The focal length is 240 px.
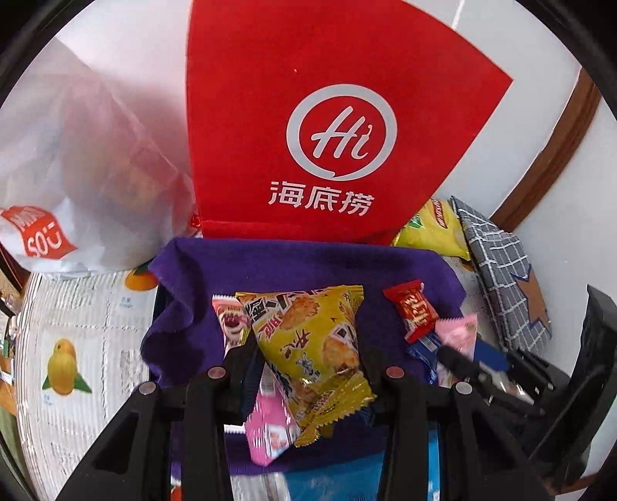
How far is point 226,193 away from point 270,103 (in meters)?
0.088

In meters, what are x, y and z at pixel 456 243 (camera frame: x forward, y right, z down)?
(0.326, 0.244, -0.039)

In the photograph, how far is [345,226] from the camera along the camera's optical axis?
23.9 cm

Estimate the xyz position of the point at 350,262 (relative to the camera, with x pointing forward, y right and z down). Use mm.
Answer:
(267, 52, -6)

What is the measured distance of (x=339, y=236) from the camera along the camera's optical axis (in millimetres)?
252

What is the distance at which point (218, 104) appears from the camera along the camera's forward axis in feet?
0.391

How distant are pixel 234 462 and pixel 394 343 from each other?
0.198m

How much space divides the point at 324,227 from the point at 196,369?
0.607 ft

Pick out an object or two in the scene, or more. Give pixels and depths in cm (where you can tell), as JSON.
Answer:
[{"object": "yellow snack packet", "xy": [312, 339], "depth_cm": 9.4}, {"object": "pink wrapper", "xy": [270, 428], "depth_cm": 13.1}, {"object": "purple cloth", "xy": [270, 266], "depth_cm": 24.8}, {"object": "red bag", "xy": [332, 127], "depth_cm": 14.6}, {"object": "small red candy", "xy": [415, 310], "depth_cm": 24.4}, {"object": "white plastic bag", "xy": [89, 170]}]

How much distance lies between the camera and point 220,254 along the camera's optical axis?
0.227m

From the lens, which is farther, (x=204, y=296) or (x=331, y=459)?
(x=204, y=296)

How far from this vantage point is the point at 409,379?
0.071 meters

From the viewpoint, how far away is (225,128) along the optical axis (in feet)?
0.447

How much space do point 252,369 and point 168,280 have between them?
146 millimetres

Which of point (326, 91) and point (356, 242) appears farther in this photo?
point (356, 242)

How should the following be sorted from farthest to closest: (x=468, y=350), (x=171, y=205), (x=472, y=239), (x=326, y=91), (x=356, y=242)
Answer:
(x=472, y=239), (x=356, y=242), (x=171, y=205), (x=468, y=350), (x=326, y=91)

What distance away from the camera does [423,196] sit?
209 millimetres

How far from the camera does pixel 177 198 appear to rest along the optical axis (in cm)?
21.9
